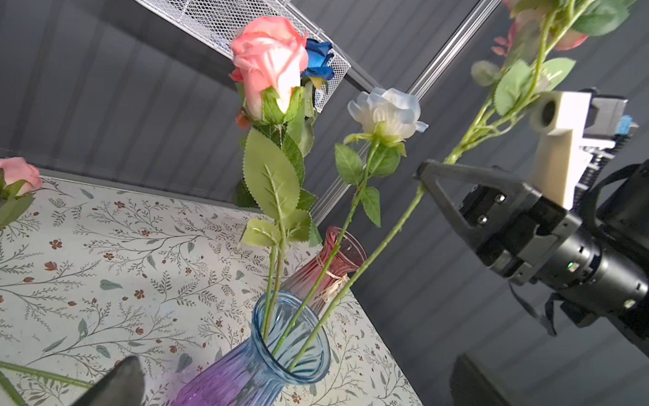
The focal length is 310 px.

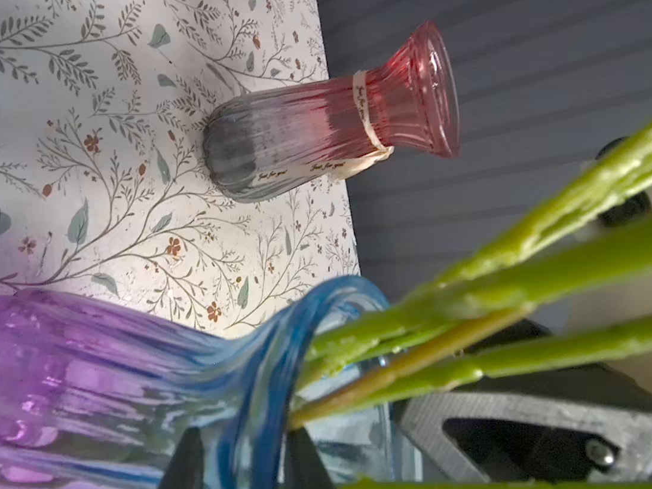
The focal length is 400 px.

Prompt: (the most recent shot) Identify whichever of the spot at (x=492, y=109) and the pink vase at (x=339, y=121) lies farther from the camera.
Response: the spot at (x=492, y=109)

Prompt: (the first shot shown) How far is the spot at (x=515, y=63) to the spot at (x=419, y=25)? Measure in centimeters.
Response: 64.5 cm

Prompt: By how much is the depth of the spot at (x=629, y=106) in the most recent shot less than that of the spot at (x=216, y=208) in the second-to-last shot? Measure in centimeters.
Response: 18.5 cm

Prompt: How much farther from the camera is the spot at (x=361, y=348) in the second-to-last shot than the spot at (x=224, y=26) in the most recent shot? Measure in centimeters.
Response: 34.9 cm

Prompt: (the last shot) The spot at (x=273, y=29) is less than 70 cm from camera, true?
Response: yes

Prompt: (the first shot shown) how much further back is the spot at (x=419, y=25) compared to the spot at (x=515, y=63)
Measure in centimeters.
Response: 55.2 cm

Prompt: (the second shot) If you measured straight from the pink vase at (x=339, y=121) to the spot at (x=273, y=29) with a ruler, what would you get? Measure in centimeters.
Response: 28.4 cm

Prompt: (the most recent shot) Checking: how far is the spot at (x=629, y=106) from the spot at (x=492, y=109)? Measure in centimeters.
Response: 15.2 cm

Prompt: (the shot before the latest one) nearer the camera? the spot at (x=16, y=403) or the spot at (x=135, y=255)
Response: the spot at (x=16, y=403)

